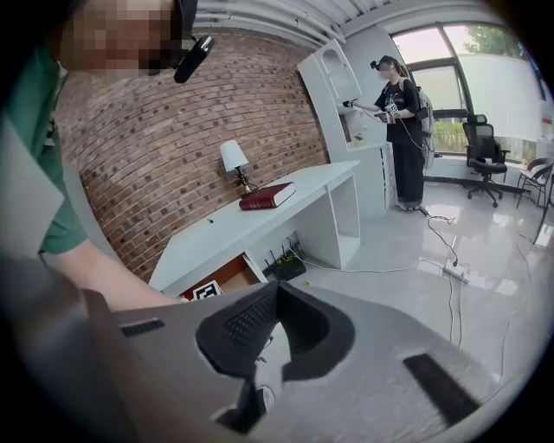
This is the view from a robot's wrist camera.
From point (370, 285), how far is the red brick wall at (173, 129), in centimetres? Tell me briefly. If something is missing from the image, reply "missing".
About 167.4 cm.
Camera-to-point (379, 284) range, in centimetres? Tell me briefly.
69.0 cm.
Where along the depth axis is point (400, 206), counting from the camera, in centimetres? Tell me briefly.
Maybe 121.2 cm.
